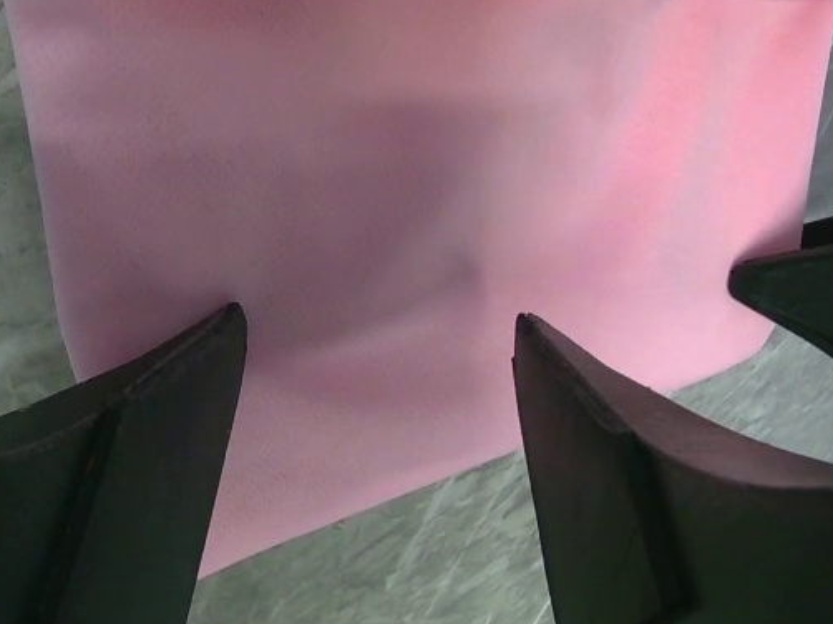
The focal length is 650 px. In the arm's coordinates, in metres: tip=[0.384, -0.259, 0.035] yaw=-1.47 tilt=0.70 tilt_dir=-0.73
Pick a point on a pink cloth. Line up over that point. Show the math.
Pink cloth: at (399, 98)
Where the gripper would land: (353, 304)
Gap right in the picture ≈ 0.013 m
Gap up in the picture ≈ 0.049 m
Picture right, in the arm's axes = (cos(yaw), sin(yaw)) = (cos(-1.47), sin(-1.47)) = (0.101, -0.995)
Picture up, in the arm's axes = (-sin(yaw), cos(yaw)) = (0.995, 0.101)
Move = gap right * picture right + gap up * picture up = 0.013 * (0.101, -0.995) + 0.049 * (0.995, 0.101) = (0.050, -0.008) m
Goal = tip + move = (0.384, -0.259) + (0.050, -0.008) = (0.434, -0.267) m
Distance to move = sqrt(0.050^2 + (-0.008)^2) = 0.051 m
Lined up to begin with (within 0.02 m)? 0.051 >= 0.02, so no
